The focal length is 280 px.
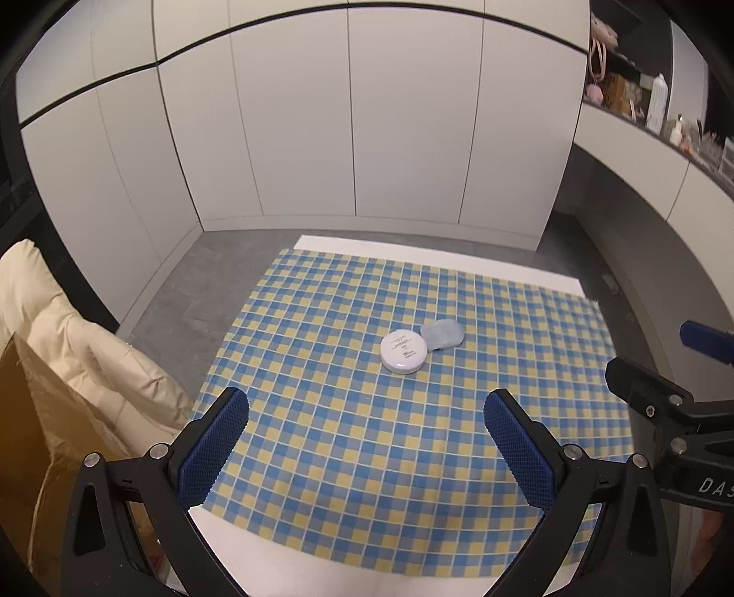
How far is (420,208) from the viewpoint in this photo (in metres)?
1.162

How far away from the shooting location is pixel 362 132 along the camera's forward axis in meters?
0.933

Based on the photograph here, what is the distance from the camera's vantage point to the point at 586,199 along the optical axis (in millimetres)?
1341

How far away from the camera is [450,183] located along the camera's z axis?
1.045 metres

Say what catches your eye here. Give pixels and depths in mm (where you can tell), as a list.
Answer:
- pale blue case [443, 334]: 339 mm
- round white container [404, 352]: 321 mm
- checkered cloth [321, 459]: 256 mm
- counter [413, 246]

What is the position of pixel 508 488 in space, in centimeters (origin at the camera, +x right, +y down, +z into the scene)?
(15.0, 18.6, 22.3)

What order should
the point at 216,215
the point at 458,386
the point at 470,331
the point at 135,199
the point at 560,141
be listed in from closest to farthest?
the point at 458,386, the point at 470,331, the point at 560,141, the point at 135,199, the point at 216,215

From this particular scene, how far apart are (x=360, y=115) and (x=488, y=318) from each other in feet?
3.013

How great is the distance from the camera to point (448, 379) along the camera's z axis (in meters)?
0.314

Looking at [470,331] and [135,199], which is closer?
[470,331]

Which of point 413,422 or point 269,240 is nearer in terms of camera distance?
point 413,422

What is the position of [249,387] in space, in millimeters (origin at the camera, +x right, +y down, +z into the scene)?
(-139, 92, 310)

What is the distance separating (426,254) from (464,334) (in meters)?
0.176

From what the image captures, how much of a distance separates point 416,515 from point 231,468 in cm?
19.7

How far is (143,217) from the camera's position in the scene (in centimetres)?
91.8

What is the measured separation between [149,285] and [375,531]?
52.89 inches

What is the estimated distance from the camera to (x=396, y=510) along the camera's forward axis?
22.0 cm

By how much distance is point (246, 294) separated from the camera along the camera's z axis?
1054 mm
